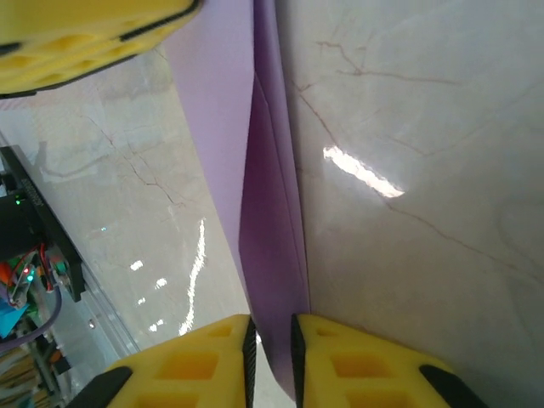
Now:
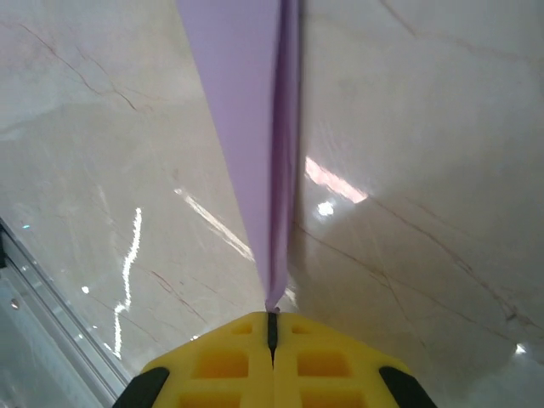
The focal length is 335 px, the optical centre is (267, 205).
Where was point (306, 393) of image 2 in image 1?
on the gripper
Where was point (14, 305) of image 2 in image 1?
[91, 325]
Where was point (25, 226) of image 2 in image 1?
[96, 265]
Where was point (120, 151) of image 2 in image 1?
[163, 230]
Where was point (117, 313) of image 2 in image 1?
hidden
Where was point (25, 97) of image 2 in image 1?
[93, 170]
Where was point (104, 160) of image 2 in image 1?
[152, 233]
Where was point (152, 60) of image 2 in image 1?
[184, 170]
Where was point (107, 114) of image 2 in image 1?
[152, 200]
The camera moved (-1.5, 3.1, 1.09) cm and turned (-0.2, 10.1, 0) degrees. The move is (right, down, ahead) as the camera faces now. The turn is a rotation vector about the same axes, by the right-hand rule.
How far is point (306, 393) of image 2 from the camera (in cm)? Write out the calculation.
Same point in image 1: it moves with the camera, so can't triangulate
Depth by eye: about 5.7 cm
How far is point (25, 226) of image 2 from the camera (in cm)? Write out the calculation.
Same point in image 1: (96, 265)
Lens distortion: small
With the camera's turn undone = (96, 265) rotated by (0.2, -10.1, 0) degrees = (13, 271)
Parallax in y = 271 - 226 = 45 px
Pixels from centre = 271 - 205 = 66 px
Depth = (focal length * move down - pixels from centre * move ahead) / parallax = (335 * 3.1 - 66 * 1.09) / 45 = (1038.5 - 71.94) / 45 = 966.56 / 45 = 21.5 cm
